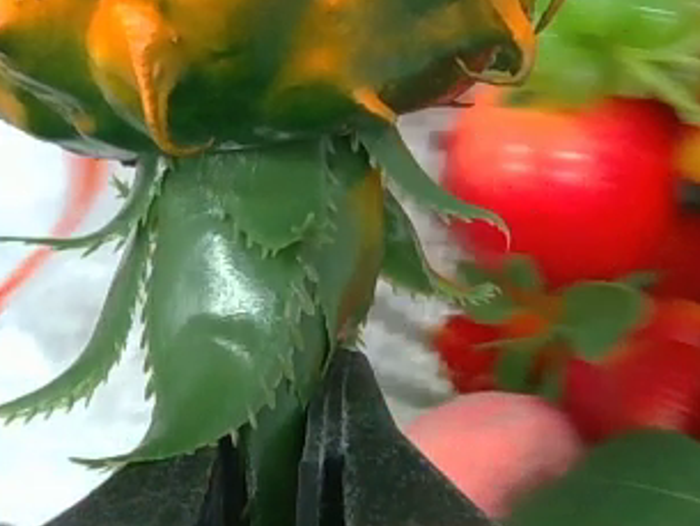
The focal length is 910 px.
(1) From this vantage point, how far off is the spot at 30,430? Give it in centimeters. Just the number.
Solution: 47.9
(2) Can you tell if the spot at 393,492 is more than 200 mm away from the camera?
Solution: No.
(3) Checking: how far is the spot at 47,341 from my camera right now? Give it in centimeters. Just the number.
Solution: 48.9
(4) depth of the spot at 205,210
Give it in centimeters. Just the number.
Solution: 10.9
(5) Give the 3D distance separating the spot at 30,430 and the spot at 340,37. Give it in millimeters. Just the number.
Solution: 436
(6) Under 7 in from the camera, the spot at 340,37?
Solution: Yes.
